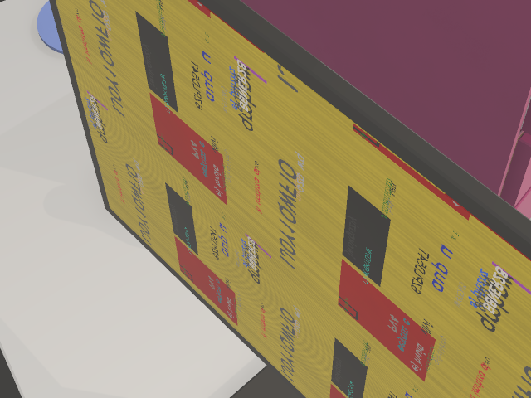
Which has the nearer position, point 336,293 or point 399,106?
point 336,293

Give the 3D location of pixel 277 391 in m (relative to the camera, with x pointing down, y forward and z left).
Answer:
(0.143, 0.741, -0.009)

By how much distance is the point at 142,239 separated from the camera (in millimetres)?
719

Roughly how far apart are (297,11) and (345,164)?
328 millimetres

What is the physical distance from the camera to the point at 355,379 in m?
0.560

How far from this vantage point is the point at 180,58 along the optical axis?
1.575 feet

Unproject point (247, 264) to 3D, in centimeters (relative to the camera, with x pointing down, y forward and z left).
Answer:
(3.8, 58.1, 1.0)

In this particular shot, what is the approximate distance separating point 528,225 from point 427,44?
323 millimetres

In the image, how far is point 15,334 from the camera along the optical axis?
78.3 cm

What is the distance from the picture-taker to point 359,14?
0.680m

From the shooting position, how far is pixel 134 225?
0.712m

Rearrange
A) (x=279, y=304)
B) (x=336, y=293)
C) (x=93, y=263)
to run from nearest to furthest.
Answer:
1. (x=336, y=293)
2. (x=279, y=304)
3. (x=93, y=263)

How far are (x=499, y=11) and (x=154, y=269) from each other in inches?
14.16

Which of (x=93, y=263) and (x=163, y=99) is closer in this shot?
(x=163, y=99)

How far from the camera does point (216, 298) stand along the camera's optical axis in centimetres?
66.7

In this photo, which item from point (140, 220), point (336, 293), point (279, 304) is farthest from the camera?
point (140, 220)

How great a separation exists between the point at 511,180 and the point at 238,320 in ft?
0.722

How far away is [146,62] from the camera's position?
20.30 inches

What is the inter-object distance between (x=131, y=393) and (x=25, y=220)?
0.613ft

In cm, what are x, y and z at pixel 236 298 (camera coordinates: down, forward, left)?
(6.3, 63.5, 1.8)

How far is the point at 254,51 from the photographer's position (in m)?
0.419

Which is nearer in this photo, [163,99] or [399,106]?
[163,99]

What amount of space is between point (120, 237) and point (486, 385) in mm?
450
